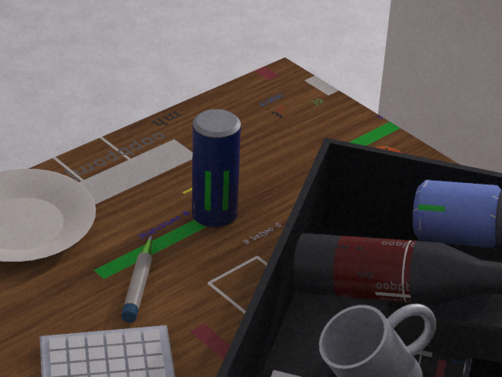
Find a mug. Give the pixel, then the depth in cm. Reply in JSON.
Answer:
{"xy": [365, 336], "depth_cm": 115.4}

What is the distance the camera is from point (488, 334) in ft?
3.90

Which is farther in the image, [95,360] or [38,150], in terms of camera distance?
[38,150]

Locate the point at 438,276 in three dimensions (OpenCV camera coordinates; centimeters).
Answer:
(17.6, 8.3, 119.4)

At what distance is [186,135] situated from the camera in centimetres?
160.7

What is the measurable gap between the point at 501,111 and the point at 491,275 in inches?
25.73

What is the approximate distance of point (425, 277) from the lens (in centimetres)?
119.7

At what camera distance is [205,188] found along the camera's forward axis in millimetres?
1424

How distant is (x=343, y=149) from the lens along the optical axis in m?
1.40

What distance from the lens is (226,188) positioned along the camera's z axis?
4.674 ft

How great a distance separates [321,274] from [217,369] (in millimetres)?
151

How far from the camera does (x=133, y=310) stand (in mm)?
1324

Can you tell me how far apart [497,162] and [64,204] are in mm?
689

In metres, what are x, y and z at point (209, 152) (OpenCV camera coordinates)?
(-0.046, -0.039, 1.393)

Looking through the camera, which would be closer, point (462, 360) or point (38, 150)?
point (462, 360)

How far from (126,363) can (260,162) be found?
0.39 meters

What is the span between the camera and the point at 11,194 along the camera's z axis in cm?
148.7

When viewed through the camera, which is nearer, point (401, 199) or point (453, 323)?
point (453, 323)
